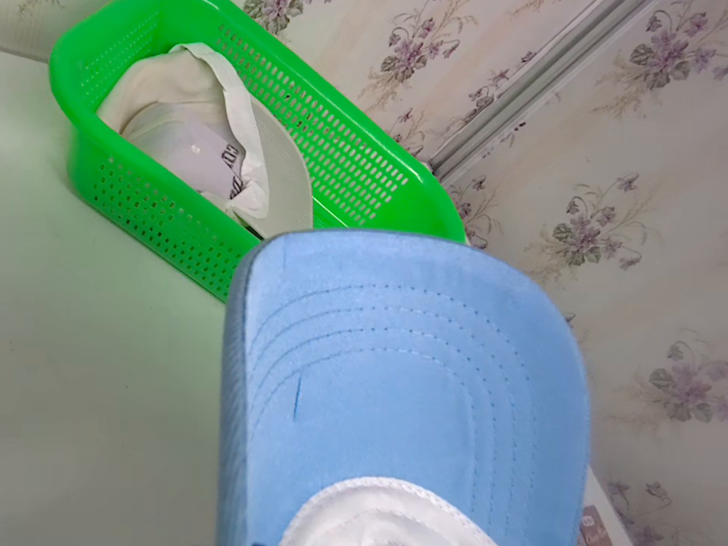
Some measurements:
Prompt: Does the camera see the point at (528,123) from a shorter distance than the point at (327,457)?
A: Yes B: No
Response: B

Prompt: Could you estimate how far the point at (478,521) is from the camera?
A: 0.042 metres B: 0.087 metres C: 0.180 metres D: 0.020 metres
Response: C

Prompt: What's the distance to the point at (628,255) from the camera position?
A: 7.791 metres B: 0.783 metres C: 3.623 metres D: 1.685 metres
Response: B

